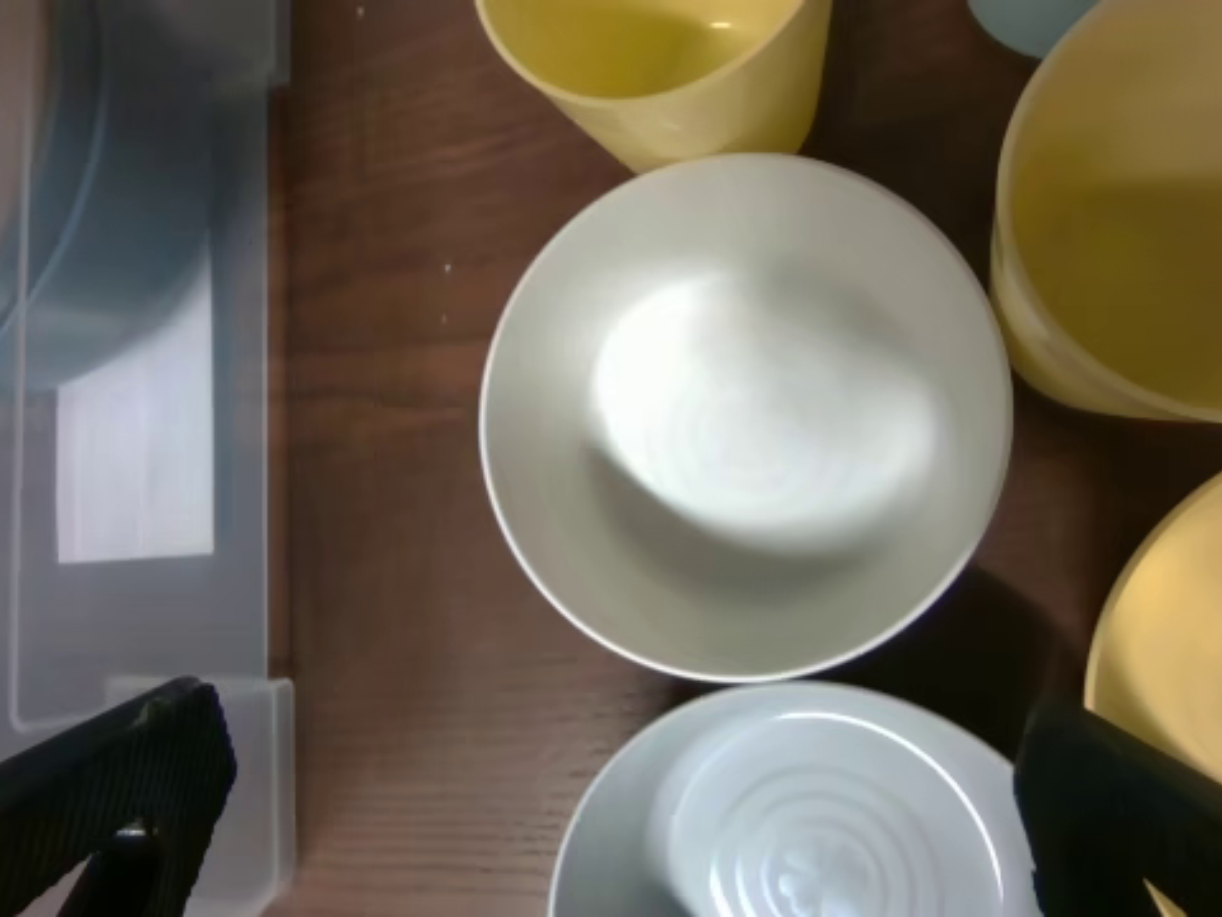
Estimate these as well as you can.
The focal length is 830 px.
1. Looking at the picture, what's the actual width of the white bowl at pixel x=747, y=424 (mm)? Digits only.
118
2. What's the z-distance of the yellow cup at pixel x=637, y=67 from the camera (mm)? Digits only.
232
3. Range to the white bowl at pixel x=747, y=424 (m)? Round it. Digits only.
0.23
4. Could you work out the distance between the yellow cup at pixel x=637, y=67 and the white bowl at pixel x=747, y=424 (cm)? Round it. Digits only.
11
